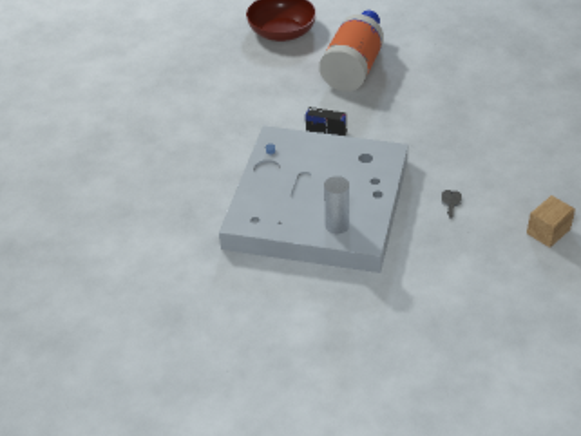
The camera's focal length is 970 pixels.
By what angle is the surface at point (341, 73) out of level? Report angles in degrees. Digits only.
90
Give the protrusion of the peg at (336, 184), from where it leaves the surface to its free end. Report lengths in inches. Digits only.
2.5
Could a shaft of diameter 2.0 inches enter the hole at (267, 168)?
no
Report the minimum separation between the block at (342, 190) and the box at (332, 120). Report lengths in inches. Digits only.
0.9
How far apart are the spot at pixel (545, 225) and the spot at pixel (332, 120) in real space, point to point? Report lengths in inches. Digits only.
12.4
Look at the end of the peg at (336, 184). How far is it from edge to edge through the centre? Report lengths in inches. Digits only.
1.1
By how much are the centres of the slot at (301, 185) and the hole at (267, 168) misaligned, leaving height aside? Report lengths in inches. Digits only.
2.1
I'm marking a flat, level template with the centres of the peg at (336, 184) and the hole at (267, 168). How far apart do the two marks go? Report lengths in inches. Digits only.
5.2
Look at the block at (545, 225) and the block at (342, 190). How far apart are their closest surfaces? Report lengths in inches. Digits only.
6.3
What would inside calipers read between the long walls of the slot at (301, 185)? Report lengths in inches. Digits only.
0.7
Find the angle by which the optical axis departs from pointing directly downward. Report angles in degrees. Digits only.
45
